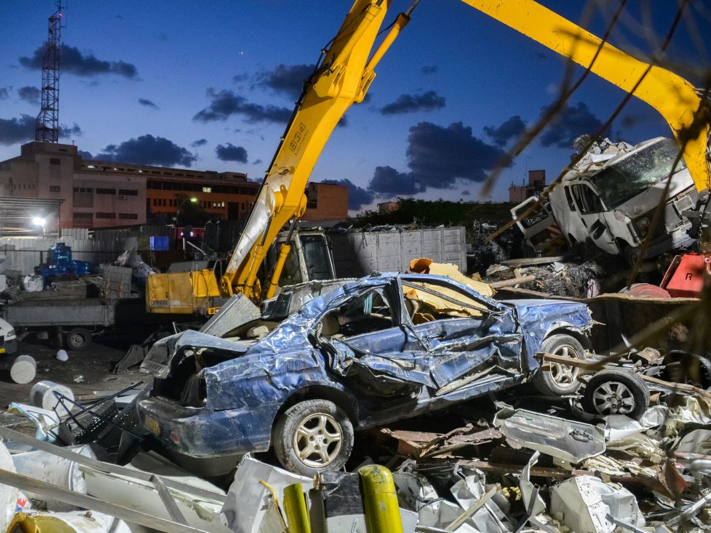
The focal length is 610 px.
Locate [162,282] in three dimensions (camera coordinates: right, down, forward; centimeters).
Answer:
(-392, 32, 1231)

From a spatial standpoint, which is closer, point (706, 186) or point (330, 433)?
point (330, 433)

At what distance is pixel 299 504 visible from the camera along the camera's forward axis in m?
2.62

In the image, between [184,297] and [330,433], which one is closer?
[330,433]

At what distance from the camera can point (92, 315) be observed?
44.0ft

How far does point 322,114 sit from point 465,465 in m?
6.02

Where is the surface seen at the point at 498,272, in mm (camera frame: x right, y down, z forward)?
(2826, 112, 12025)

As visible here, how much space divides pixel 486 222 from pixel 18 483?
55.7 feet

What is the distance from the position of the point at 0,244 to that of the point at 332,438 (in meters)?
27.6

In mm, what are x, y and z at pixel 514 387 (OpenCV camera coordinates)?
(1884, 1437, 7207)

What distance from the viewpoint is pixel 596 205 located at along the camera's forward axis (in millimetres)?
11419

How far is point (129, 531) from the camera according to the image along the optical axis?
3601mm

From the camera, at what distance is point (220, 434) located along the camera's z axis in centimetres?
503

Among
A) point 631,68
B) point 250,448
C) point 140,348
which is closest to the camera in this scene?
point 250,448

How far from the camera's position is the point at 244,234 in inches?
408

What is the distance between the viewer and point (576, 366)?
6385 mm

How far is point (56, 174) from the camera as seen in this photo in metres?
53.7

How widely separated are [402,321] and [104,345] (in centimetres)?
989

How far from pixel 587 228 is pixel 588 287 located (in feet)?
4.99

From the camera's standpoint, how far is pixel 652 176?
10884 mm

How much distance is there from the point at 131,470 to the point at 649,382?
5109 mm

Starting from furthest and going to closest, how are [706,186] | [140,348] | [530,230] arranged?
[530,230]
[140,348]
[706,186]
